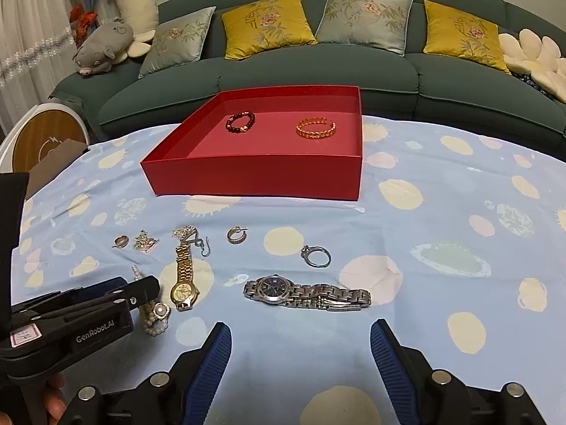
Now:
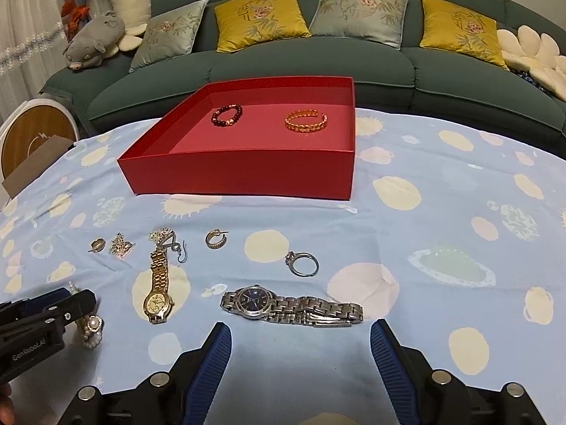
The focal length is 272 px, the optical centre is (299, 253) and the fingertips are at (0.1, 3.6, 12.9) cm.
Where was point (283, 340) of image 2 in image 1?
[299, 322]
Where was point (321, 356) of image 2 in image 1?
[334, 336]
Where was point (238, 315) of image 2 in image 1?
[259, 301]
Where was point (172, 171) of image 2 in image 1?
[191, 174]
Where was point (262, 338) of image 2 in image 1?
[280, 321]
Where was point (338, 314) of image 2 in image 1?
[349, 299]
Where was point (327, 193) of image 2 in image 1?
[337, 194]
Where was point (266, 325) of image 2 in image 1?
[284, 309]
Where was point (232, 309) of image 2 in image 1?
[254, 295]
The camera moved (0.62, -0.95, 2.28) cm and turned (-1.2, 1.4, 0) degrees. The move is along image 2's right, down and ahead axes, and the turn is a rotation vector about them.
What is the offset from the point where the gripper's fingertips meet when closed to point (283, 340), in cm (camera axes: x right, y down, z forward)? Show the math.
In image 1: (299, 322)
Lens distortion: small
With the camera's turn undone = (299, 322) rotated by (1.2, -1.4, 0) degrees = (292, 316)
Parallax in y = 316 - 340 = -24 px
Pixels from centre = 316 - 253 = 63 px
Depth = (focal length * move down - pixels from centre * move ahead) / parallax = (272 * (-0.95) - 63 * 2.28) / (-24) = (-258.4 - 143.64) / (-24) = -402.04 / (-24) = 16.8 cm
Right of the camera: about -1.0 cm
Down from the camera: about 5.6 cm
From the fingertips = (right, down, depth) - fingertips = (-1.0, 5.6, 16.8) - (0.1, 3.6, 12.9) = (-1.1, 2.0, 3.9) cm
Between the fingers? no
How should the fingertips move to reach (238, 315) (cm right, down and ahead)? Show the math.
In image 1: (259, 301)
Lens distortion: too large to triangulate
Estimated depth: about 17.1 cm
Right of the camera: about -4.0 cm
Down from the camera: about 4.1 cm
From the fingertips = (right, down, depth) - fingertips = (-4.0, 4.1, 17.1) - (0.1, 3.6, 12.9) = (-4.1, 0.5, 4.2) cm
Between the fingers? no
